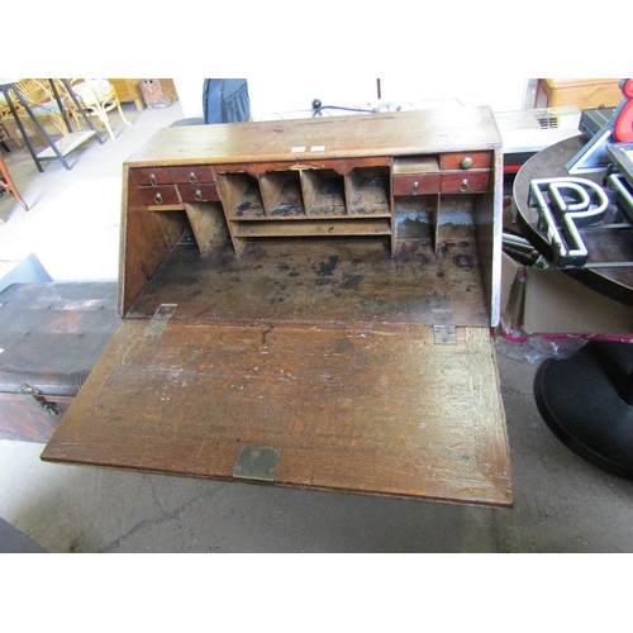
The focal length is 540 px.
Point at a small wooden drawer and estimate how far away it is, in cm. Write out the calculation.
Location: (415, 184)
Endpoints: (394, 186), (438, 182)
Span in the image = sqrt((438 - 394)^2 + (186 - 182)^2) = 44 px
Physical span: about 10.1 cm
Distance = focal length * physical span / span in the image = 540 * 10.1 / 44 = 124.0 cm
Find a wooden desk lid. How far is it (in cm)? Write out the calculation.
Location: (300, 408)
Endpoints: (76, 400), (501, 419)
Span in the image = sqrt((501 - 76)^2 + (419 - 400)^2) = 425 px
Physical span: about 87.5 cm
Distance = focal length * physical span / span in the image = 540 * 87.5 / 425 = 111.2 cm
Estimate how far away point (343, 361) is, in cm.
116.2
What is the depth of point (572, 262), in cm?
104.1
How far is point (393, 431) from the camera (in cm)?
104.4
